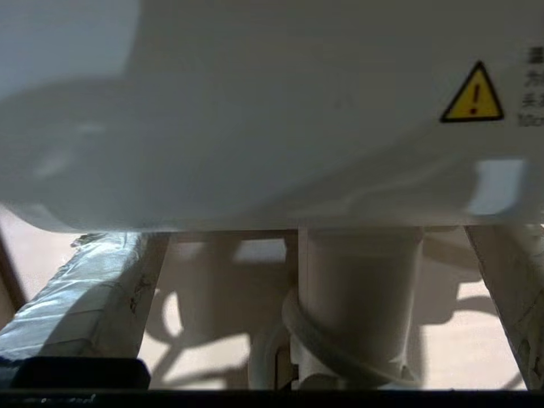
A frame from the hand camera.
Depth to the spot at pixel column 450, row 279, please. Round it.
Its depth is about 14 centimetres.
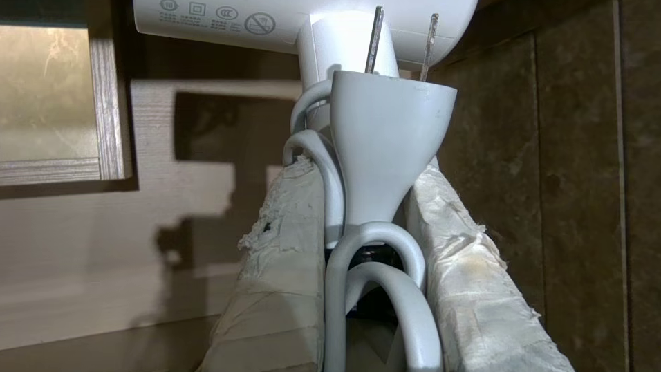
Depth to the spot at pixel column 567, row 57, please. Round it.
Its depth is about 38 centimetres.
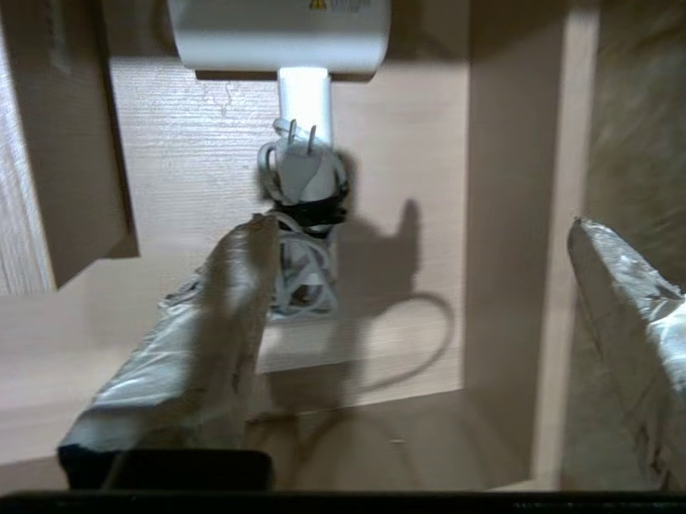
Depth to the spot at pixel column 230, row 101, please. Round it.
Its depth is about 32 centimetres.
